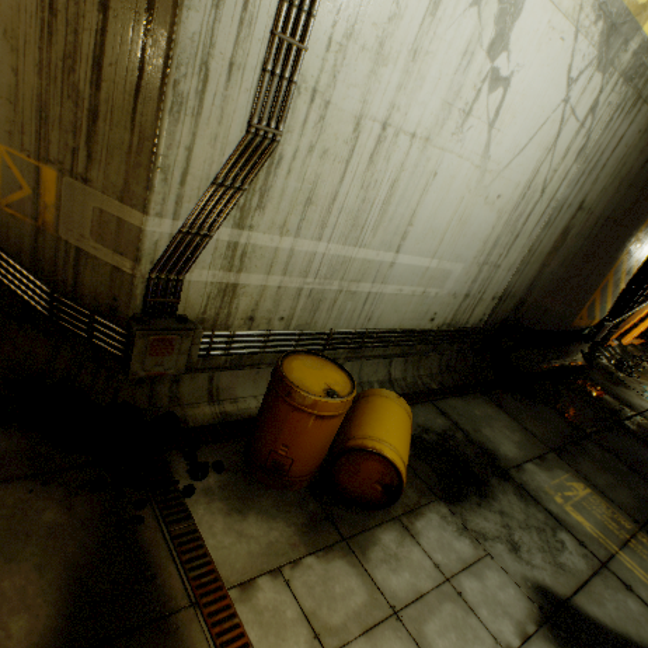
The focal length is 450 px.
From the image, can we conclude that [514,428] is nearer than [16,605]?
No

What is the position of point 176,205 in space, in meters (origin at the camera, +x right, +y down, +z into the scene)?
(-1.20, -0.95, 3.76)

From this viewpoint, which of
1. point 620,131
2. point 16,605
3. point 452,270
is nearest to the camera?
point 16,605

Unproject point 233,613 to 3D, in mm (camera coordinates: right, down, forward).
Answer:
(-666, 2135, 3143)

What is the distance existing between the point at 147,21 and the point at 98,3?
0.40m

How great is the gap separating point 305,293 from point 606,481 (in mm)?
5622

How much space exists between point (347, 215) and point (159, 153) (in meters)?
2.00

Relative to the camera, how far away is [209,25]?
3.24m

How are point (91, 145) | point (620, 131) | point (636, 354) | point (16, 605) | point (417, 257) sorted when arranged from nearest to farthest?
1. point (16, 605)
2. point (91, 145)
3. point (417, 257)
4. point (620, 131)
5. point (636, 354)

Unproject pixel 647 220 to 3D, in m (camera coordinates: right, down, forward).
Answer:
(6.74, -2.11, 9.47)

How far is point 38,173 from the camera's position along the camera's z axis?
12.7 ft

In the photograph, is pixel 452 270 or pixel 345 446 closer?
pixel 345 446

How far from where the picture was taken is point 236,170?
385cm

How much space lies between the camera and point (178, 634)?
2.92m

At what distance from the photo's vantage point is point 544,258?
787 cm

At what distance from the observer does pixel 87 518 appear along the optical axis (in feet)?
11.2

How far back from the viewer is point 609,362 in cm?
1223

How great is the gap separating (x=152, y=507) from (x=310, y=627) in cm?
162

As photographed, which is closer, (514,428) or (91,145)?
(91,145)

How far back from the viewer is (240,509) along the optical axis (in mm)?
3981

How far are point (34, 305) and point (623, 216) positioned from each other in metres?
9.70

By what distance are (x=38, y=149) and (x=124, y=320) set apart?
59.2 inches

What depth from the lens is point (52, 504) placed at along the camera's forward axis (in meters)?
3.43
